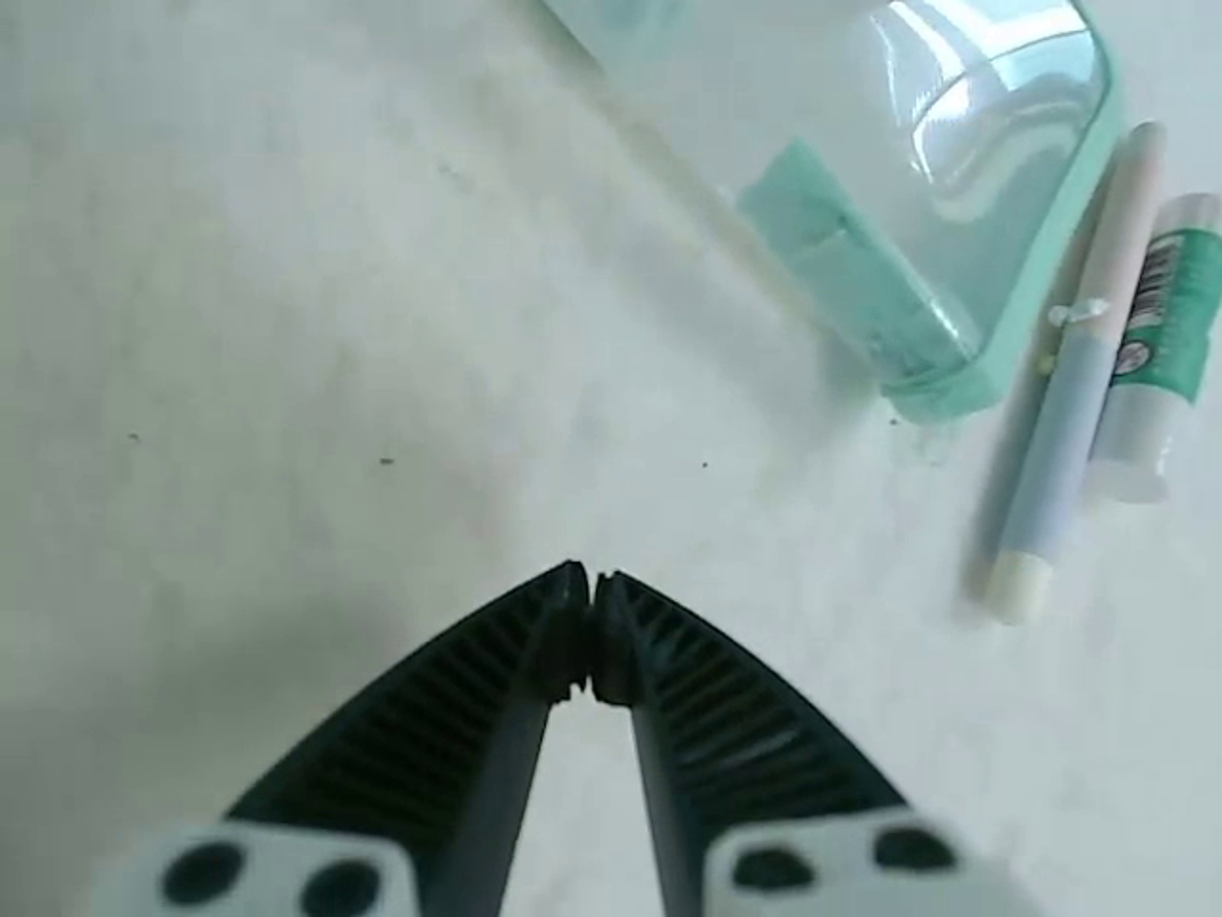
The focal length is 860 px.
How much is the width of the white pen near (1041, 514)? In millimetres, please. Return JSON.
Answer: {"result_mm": 13}
